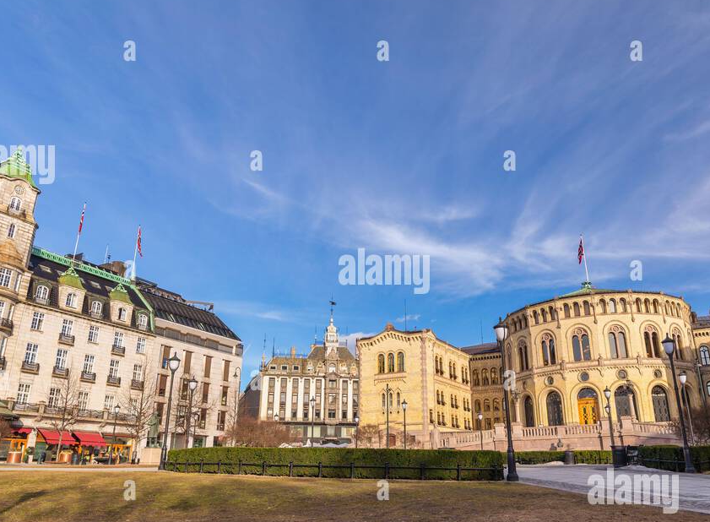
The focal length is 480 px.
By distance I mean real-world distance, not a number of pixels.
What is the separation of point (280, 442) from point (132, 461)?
1623 centimetres

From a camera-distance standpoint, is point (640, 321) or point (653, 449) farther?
point (640, 321)

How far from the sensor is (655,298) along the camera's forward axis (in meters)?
53.8

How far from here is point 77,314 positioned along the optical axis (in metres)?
45.8

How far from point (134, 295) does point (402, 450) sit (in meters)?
44.6

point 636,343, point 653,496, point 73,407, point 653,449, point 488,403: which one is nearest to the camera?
point 653,496

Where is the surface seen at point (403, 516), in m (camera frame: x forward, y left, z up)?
(9.53, -1.05, -5.43)

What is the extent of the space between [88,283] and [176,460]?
1290 inches

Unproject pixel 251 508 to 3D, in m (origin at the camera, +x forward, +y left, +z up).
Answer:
(11.09, 2.48, -5.99)

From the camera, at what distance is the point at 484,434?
43953 millimetres

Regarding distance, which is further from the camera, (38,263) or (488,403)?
(488,403)

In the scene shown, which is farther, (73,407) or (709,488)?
(73,407)

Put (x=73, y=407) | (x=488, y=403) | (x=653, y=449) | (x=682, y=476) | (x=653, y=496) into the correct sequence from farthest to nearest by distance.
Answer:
1. (x=488, y=403)
2. (x=73, y=407)
3. (x=653, y=449)
4. (x=682, y=476)
5. (x=653, y=496)

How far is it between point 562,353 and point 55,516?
5337 cm

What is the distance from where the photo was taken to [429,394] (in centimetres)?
5687

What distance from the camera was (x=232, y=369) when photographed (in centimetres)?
5794

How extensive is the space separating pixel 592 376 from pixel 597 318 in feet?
22.2

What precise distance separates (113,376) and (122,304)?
7.68 m

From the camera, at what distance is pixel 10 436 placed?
37.0 m

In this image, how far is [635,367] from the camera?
4951 centimetres

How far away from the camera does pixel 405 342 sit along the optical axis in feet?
199

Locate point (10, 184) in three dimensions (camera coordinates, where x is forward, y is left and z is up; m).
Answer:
(43.71, 29.28, 6.19)

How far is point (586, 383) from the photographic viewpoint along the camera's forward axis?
50372 mm
